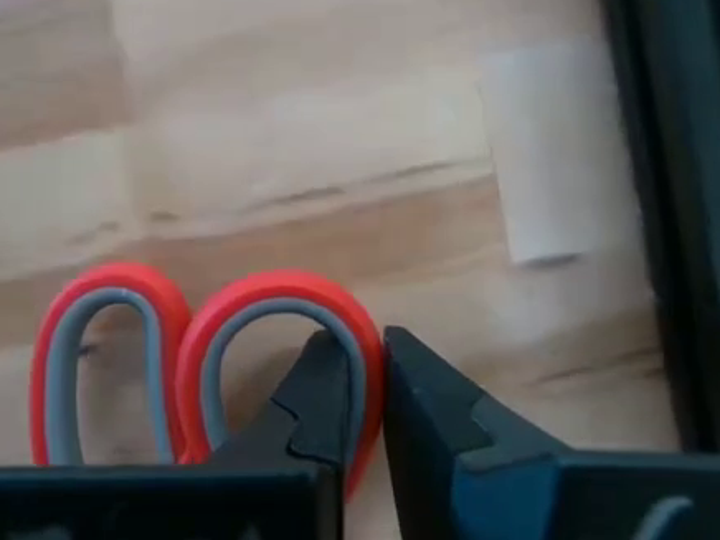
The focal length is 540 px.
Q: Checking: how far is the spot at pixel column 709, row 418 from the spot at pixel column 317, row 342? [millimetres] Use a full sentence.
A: The spot at pixel column 709, row 418 and the spot at pixel column 317, row 342 sit about 79 millimetres from each other.
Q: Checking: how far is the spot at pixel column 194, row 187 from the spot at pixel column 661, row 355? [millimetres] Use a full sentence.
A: The spot at pixel column 194, row 187 and the spot at pixel column 661, row 355 sit about 107 millimetres from each other.
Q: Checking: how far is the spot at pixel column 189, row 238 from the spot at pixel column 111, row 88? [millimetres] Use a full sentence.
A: The spot at pixel column 189, row 238 and the spot at pixel column 111, row 88 sit about 39 millimetres from each other.
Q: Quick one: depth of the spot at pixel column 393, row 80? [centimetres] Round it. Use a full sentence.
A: The estimated depth of the spot at pixel column 393, row 80 from the camera is 12 centimetres.
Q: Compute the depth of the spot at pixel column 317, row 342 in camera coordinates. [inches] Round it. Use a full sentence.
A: Along the camera's viewing axis, the spot at pixel column 317, row 342 is 4 inches out.
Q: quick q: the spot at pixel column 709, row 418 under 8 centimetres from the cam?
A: No.
